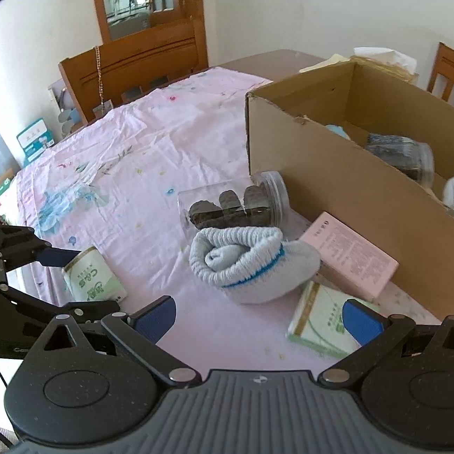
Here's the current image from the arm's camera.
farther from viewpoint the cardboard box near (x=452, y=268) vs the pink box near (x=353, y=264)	The pink box
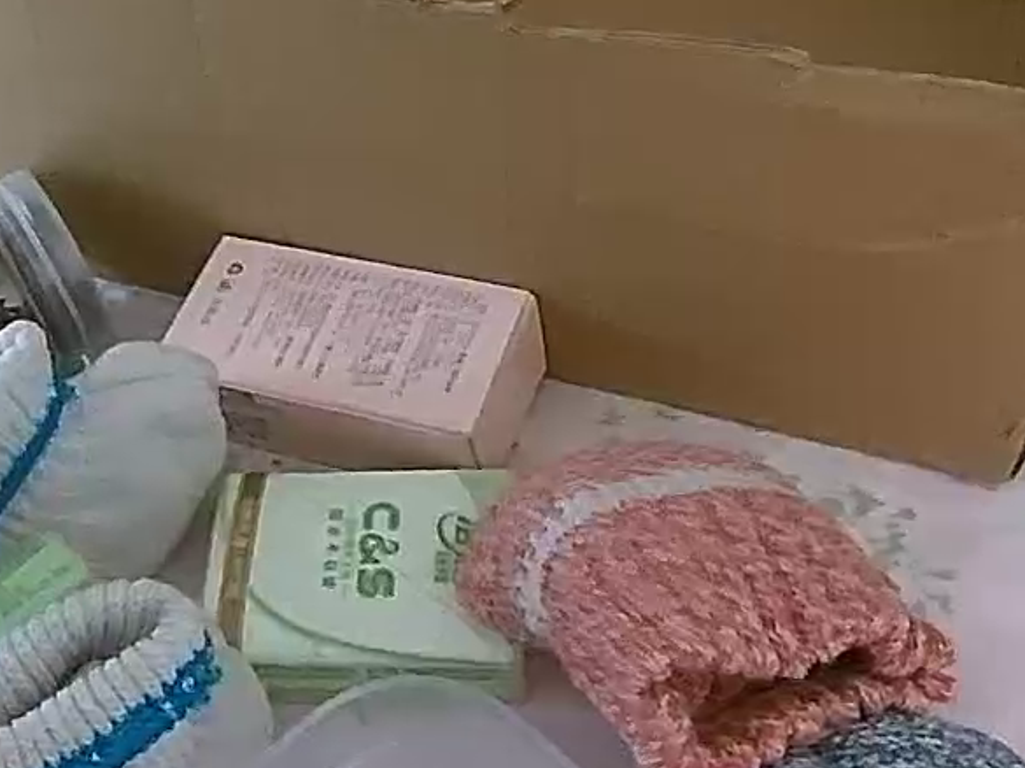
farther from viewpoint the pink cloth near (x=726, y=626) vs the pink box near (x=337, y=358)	The pink box
